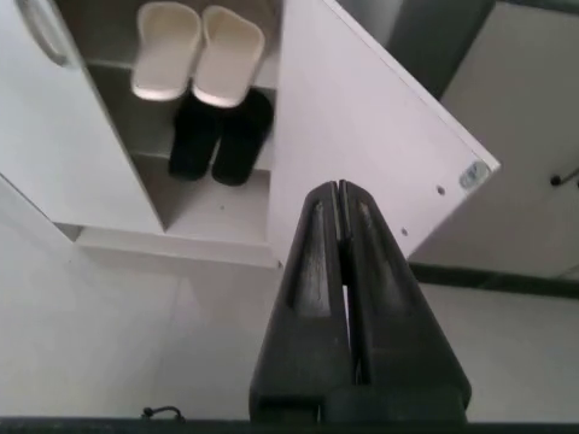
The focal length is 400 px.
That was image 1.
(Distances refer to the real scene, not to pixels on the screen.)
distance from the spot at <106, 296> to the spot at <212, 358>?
0.307 meters
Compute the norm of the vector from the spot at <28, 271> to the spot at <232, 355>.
0.552 meters
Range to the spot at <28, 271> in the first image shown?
1.008 meters
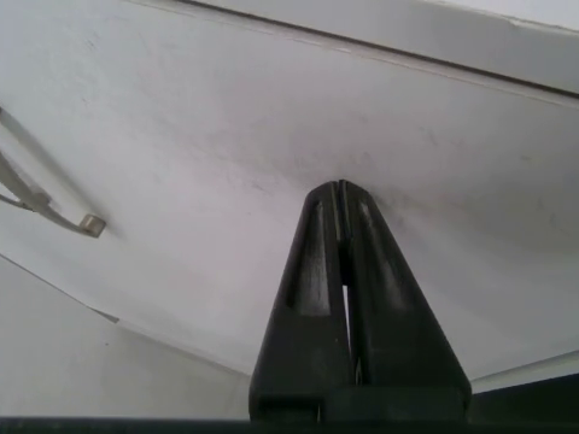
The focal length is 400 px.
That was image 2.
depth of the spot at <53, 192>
0.337 meters
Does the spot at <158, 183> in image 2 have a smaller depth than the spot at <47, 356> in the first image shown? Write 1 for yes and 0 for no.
1
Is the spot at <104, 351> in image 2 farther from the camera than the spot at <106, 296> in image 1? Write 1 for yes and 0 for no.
0
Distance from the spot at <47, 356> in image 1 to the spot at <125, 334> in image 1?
0.178 meters
